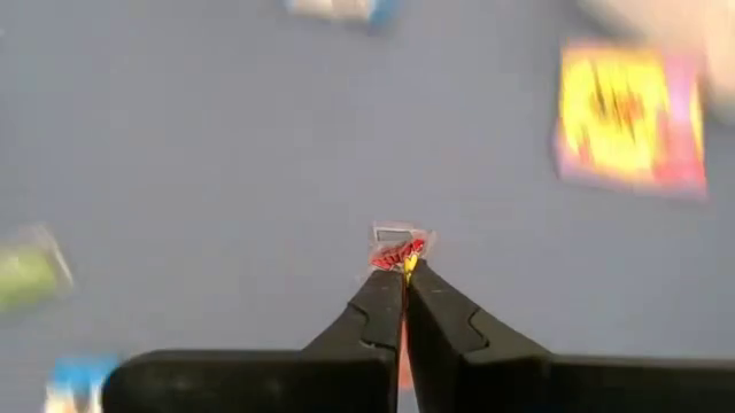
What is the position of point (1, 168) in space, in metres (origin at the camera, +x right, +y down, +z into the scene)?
(-0.232, -0.026, 0.233)

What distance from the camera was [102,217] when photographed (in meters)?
0.217

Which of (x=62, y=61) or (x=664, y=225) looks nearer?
(x=664, y=225)

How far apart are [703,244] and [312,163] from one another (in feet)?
0.713

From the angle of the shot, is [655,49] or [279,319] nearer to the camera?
[279,319]

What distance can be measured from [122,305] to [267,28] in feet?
0.674

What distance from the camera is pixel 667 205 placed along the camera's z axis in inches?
8.03

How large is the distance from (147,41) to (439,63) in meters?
0.211

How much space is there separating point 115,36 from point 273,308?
0.792 ft

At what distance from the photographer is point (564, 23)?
0.259 m

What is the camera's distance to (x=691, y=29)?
213mm

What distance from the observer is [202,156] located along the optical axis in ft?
0.755

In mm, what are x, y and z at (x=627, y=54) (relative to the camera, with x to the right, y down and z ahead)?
(171, -103, 245)

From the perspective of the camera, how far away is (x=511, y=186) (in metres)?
0.213

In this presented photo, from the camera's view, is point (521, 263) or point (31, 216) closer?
point (521, 263)

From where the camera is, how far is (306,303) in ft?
0.633

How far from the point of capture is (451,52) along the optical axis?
0.254 m
